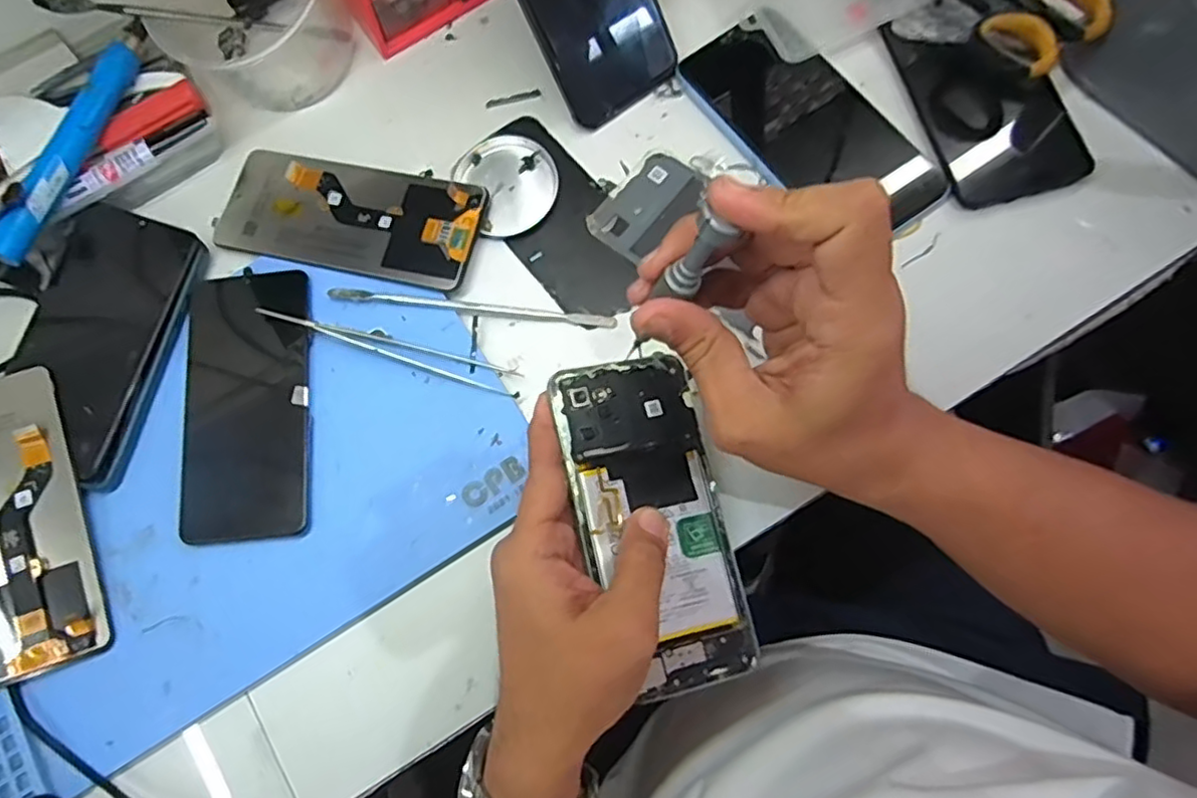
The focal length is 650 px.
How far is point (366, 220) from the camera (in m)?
0.398
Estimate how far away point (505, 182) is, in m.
0.396
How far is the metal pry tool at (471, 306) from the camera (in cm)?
38.1
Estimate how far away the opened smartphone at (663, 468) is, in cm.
32.3
